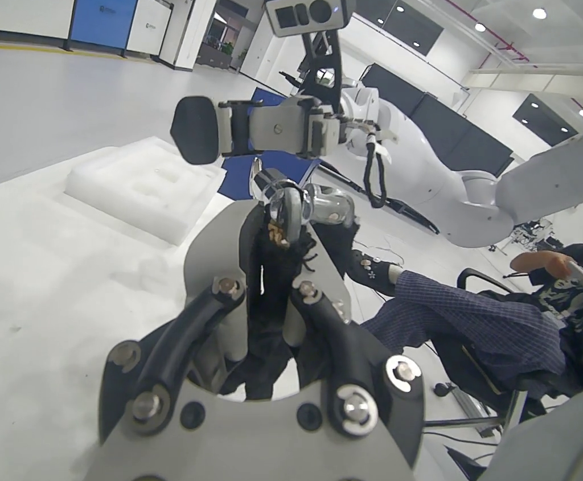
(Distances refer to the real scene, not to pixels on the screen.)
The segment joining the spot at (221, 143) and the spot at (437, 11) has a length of 827 cm.
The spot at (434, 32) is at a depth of 627 cm.
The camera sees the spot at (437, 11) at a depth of 591 cm.
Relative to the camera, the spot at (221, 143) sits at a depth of 24 cm.
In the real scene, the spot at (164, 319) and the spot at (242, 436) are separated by 30 cm, point to point.
